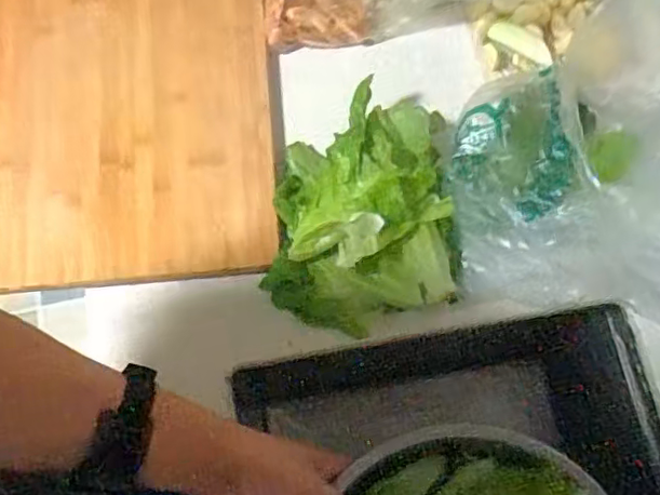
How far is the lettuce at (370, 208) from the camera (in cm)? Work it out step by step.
Opposite edges: (362, 81), (362, 338)
Real size ≈ 23.6 cm
Size in the image = 338 − 81 = 257 px
Focal length ≈ 630 px
Distance from the camera = focal length × real size / size in the image = 630 × 23.6 / 257 = 57.9 cm
